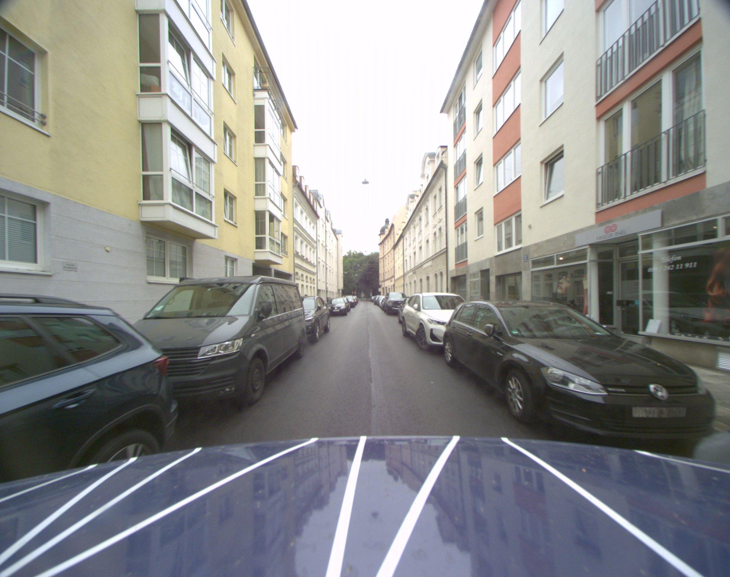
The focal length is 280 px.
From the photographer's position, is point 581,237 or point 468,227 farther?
point 468,227

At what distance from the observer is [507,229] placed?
11800mm

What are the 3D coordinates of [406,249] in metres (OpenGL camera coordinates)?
(6.15, 5.75, -41.21)

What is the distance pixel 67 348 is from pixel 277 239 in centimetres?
1446

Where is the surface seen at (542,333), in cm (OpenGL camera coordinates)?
(316, -81, -489)

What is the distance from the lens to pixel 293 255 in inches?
829

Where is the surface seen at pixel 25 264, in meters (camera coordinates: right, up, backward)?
(-5.95, 0.41, -4.81)

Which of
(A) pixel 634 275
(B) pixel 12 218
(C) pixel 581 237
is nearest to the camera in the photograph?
(B) pixel 12 218

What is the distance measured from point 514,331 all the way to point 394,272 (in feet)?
181

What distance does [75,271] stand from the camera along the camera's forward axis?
5385 millimetres

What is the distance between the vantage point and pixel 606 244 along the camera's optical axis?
677 cm

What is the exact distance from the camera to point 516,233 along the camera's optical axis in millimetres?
10993

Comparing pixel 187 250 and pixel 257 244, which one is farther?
pixel 257 244

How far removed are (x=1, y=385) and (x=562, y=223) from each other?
35.1 feet

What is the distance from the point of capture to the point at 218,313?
5.36 metres

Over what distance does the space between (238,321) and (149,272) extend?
16.8 feet

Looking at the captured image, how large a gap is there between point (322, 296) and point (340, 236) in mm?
23154

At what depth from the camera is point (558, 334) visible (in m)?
4.69

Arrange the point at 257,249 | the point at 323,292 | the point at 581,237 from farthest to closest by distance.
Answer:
1. the point at 323,292
2. the point at 257,249
3. the point at 581,237

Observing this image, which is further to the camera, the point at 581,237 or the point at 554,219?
the point at 554,219

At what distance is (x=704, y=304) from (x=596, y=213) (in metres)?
2.92

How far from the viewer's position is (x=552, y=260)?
9.76m

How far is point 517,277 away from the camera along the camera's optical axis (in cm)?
1114
